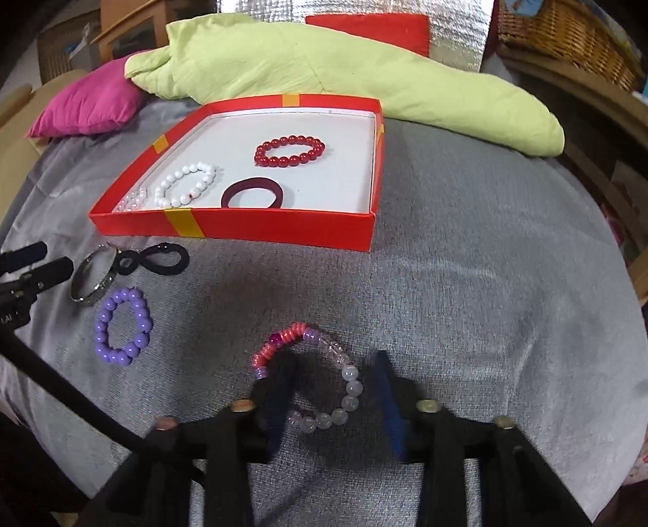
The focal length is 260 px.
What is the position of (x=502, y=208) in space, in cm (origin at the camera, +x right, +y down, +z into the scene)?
(17.8, -6.0, 21.3)

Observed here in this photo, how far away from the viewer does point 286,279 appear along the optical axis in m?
0.15

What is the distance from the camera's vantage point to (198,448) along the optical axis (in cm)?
5.8

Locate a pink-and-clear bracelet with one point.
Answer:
(349, 384)

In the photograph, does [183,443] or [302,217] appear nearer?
[183,443]

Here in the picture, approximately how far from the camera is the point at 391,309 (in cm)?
14.1

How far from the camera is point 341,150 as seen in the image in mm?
248

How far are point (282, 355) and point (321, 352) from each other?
22mm

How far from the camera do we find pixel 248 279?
0.504 ft

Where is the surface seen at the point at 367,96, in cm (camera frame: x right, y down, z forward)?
(6.2, -25.4, 33.1)

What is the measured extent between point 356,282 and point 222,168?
0.18 meters

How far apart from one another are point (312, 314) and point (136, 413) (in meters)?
0.12

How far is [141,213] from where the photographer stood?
0.529 feet

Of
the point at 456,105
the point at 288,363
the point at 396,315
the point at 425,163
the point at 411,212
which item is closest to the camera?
the point at 288,363

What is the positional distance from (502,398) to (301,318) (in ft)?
0.41

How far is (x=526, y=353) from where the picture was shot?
119 millimetres

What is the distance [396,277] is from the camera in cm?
15.3

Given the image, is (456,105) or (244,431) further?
(456,105)
